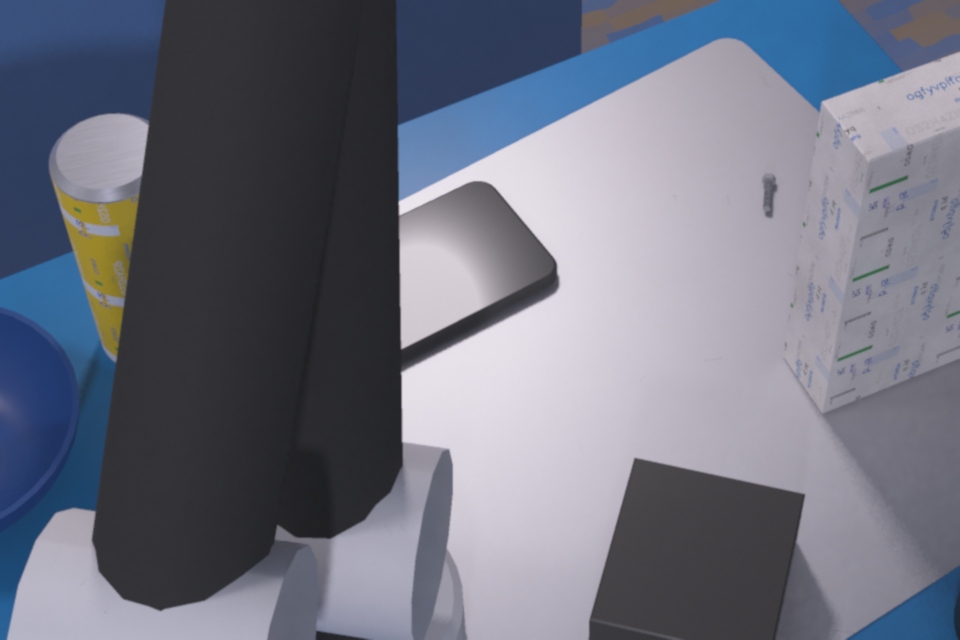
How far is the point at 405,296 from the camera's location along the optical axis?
97.8 centimetres

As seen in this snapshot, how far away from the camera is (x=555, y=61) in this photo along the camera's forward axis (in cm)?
153.4

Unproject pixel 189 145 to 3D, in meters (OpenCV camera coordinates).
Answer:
(-0.089, -0.054, 0.607)

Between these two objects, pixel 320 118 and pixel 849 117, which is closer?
pixel 320 118

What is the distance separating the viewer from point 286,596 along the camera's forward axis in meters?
0.665

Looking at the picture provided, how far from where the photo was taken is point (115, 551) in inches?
25.72

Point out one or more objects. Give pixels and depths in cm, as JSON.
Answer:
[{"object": "bolt", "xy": [768, 184], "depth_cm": 102.0}]

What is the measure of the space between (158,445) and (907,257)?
1.232 ft

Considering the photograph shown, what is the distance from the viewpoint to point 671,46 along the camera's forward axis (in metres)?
1.092

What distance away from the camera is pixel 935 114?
81.1 centimetres

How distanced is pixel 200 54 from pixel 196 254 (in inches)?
2.46

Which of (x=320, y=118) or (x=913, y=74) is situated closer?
(x=320, y=118)

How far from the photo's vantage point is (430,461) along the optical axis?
777 mm

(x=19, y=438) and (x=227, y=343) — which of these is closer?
(x=227, y=343)

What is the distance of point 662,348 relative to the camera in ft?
3.163

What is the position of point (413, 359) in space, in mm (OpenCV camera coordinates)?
(-32, 19, 965)

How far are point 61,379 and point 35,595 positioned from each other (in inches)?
11.06
